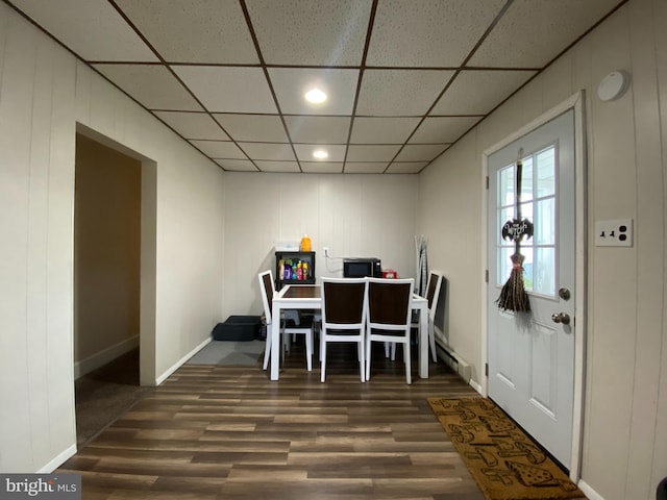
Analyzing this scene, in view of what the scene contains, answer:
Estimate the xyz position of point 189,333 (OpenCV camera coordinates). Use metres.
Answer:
(-1.64, 0.96, 3.16)

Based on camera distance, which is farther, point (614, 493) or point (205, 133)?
point (205, 133)

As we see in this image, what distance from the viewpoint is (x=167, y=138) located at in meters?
2.69

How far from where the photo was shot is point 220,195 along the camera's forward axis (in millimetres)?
4086

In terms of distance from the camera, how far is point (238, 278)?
425cm

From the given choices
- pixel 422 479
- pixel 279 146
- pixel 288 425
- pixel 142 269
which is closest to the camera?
pixel 422 479

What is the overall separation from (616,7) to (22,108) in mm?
2896

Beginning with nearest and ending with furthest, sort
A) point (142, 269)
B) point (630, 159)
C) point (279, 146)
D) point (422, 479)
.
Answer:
point (630, 159) → point (422, 479) → point (142, 269) → point (279, 146)

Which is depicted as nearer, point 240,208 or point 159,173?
point 159,173

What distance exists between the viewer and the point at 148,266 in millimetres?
2506

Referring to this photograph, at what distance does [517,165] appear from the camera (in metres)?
1.98

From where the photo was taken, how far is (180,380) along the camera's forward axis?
266 cm

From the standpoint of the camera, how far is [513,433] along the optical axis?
74.8 inches

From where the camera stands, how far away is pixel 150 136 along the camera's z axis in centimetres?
243

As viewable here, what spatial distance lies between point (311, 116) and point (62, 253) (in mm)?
1979

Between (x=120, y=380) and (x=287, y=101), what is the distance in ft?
9.72

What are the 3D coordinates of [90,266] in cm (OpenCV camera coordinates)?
(-258, 17, 294)

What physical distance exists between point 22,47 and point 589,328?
3.22 metres

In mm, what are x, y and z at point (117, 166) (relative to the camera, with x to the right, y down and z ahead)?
(-2520, -978, 3232)

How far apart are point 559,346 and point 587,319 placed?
0.89 feet

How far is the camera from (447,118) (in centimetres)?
241

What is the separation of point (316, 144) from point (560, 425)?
9.94 feet

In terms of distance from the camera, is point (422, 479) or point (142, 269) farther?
point (142, 269)
